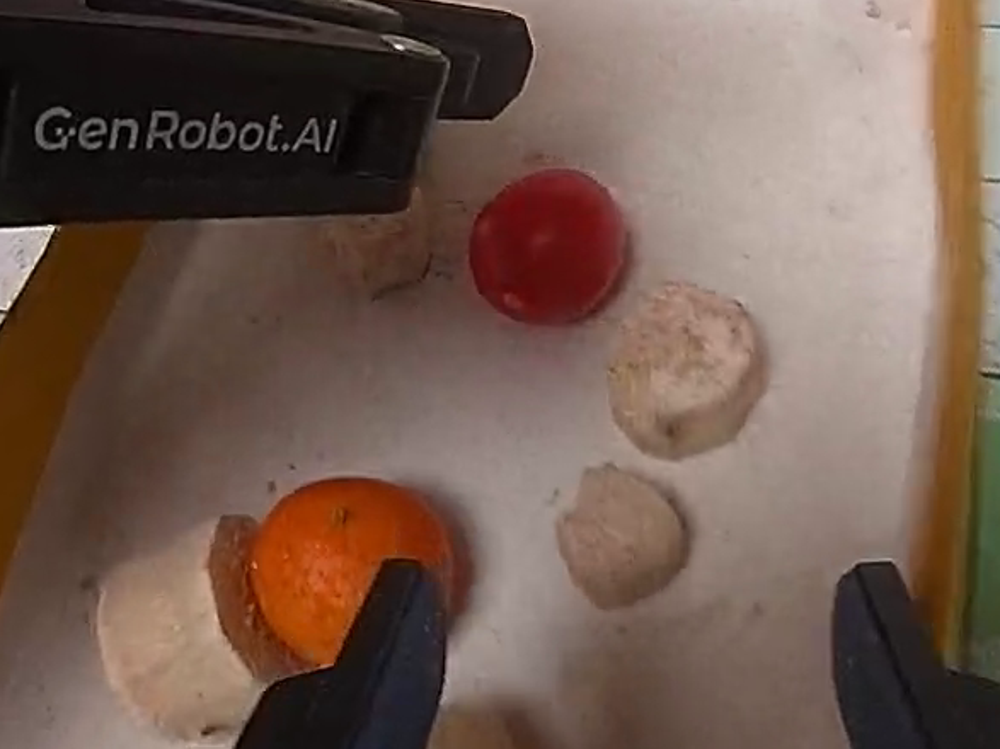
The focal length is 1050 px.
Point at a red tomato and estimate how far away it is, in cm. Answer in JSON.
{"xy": [544, 251], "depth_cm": 20.0}
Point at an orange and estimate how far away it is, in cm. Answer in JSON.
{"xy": [316, 550], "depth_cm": 16.7}
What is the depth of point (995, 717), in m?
0.09
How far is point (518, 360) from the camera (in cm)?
21.3
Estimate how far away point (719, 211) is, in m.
0.22
